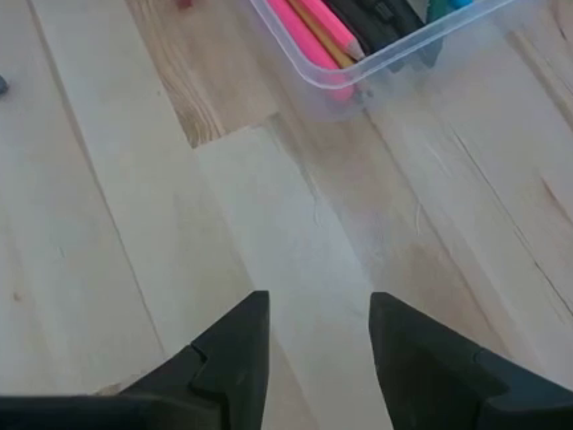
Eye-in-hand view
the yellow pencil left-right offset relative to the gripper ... 0.02 m to the right
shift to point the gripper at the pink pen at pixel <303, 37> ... 0.00 m to the left, 0.07 m up
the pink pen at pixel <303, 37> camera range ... 0.19 m
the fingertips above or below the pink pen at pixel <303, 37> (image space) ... below
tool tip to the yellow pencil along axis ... 0.11 m
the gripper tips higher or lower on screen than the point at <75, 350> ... higher
